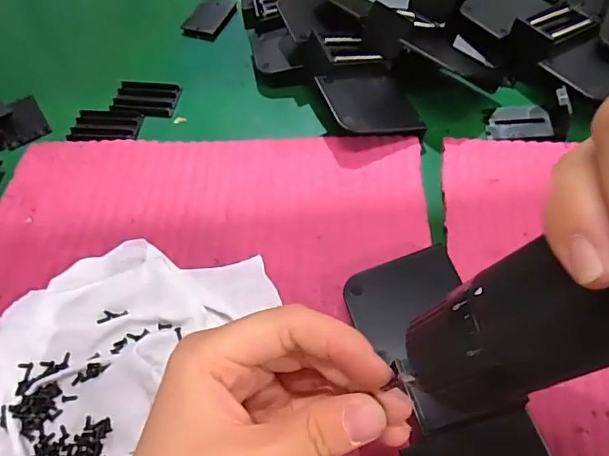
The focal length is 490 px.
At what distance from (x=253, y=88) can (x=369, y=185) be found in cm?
14.8

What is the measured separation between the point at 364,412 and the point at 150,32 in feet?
1.39

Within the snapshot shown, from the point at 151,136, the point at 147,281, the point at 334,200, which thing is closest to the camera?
the point at 147,281

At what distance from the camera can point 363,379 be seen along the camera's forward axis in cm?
17.9

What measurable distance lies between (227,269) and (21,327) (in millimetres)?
126

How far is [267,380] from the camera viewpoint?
20.8 centimetres

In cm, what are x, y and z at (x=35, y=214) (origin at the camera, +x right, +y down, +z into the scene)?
(-19.3, -1.0, 35.5)

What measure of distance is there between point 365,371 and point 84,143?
0.31m

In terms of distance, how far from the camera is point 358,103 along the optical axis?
0.37 meters

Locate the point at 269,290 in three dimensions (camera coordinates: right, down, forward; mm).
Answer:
(-22, 40, 314)

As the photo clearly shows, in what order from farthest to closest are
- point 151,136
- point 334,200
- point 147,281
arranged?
point 151,136 > point 334,200 > point 147,281

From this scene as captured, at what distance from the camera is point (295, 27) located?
1.314 ft

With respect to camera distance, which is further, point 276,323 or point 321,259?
point 321,259

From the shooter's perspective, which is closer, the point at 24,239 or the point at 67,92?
the point at 24,239

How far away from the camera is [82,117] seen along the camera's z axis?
16.15 inches

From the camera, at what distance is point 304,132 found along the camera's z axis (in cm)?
39.3

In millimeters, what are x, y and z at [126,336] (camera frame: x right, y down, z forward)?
(-108, 66, 300)

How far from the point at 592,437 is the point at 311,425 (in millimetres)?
173

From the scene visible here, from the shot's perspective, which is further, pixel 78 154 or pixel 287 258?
pixel 78 154

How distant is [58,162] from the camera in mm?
381

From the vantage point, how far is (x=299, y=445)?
178 millimetres

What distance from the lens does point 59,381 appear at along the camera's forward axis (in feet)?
0.94

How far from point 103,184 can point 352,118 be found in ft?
0.62
